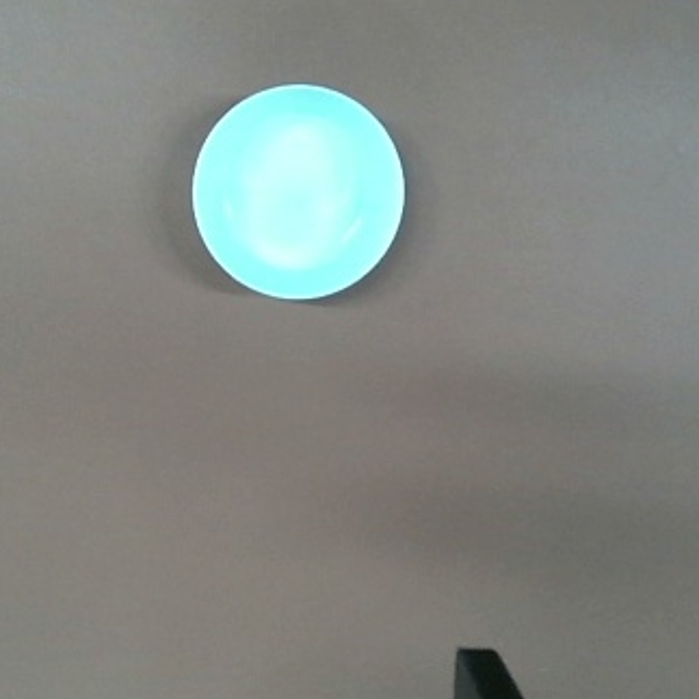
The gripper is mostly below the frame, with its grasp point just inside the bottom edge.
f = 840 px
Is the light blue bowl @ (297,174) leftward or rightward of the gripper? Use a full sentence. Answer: Relative to the gripper, the light blue bowl is on the right.
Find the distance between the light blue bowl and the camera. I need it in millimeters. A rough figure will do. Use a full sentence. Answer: In camera coordinates, the light blue bowl has a depth of 507 millimeters.
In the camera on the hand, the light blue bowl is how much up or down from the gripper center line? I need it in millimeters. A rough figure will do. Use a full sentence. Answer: In the tool frame, the light blue bowl's up/down displacement from the approach line is 133 millimeters up.
